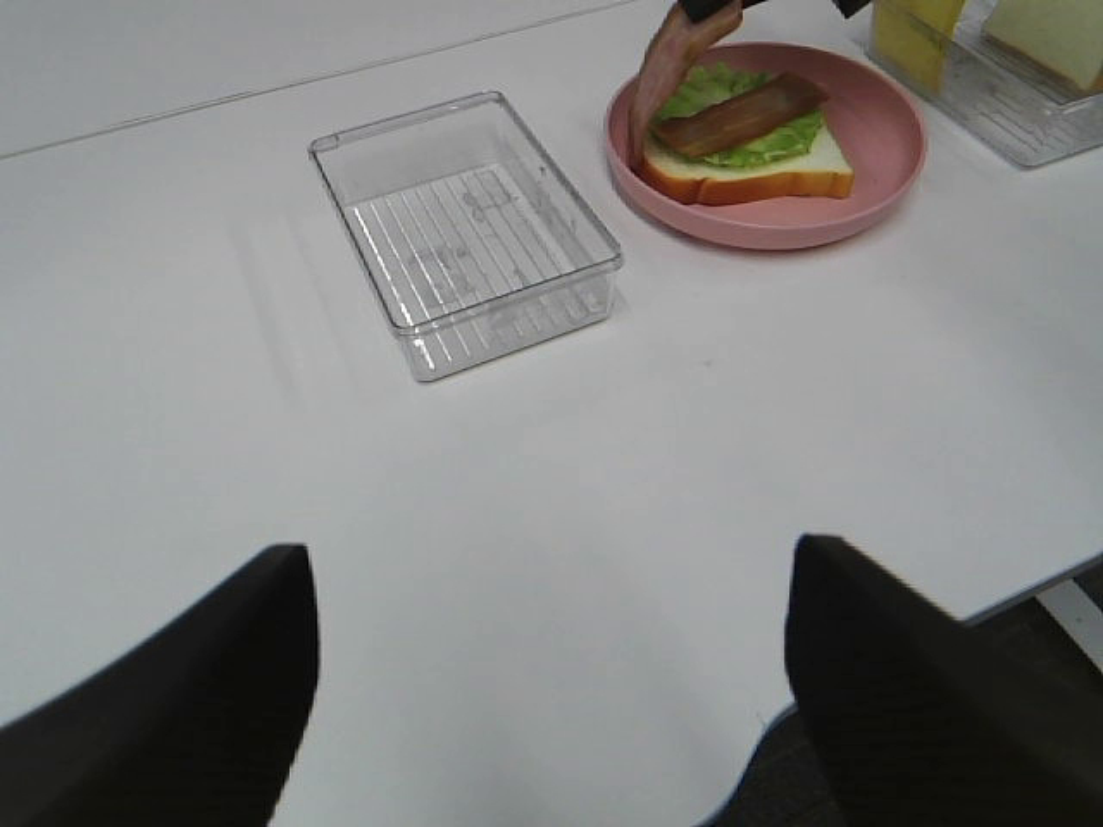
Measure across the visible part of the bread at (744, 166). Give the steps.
Real span ≈ 13.2 cm
Edge pixels: (640, 172), (846, 162)
Span in the image = √((846 − 640)² + (172 − 162)²) = 206 px
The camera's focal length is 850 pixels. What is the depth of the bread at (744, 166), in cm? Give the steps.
Distance = focal length × real span ÷ span in the image = 850 × 13.2 ÷ 206 = 54.5 cm
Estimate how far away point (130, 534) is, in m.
0.415
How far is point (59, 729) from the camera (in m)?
0.073
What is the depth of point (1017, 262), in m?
0.518
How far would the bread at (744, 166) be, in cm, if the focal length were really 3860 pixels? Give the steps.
Distance = focal length × real span ÷ span in the image = 3860 × 13.2 ÷ 206 = 247.3 cm
